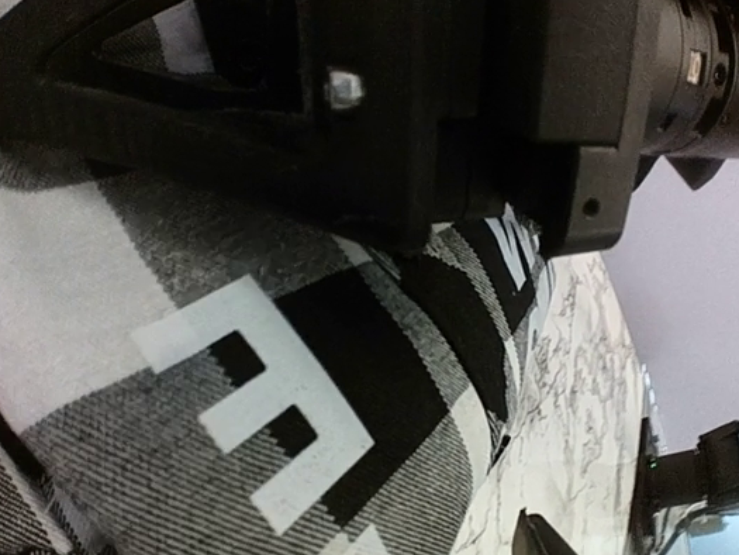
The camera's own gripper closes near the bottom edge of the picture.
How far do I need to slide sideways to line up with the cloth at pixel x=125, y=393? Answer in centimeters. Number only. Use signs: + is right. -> -4.0
